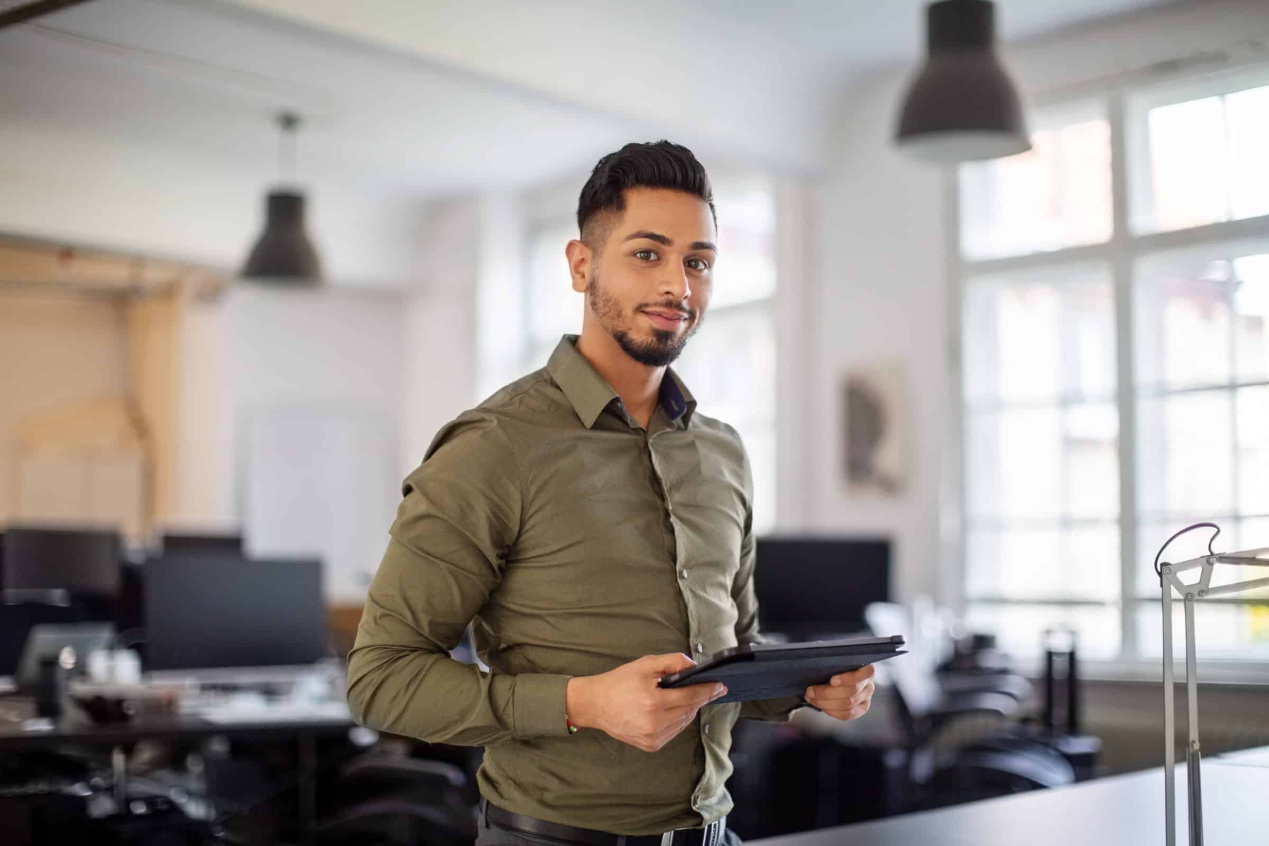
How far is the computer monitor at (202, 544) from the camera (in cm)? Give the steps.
Edges: (160, 544), (244, 544)
Physical size: about 37.9 cm
Size in the image = 244 - 160 = 84 px
Focal length: about 1310 px
Depth = focal length * physical size / size in the image = 1310 * 37.9 / 84 = 591.1 cm
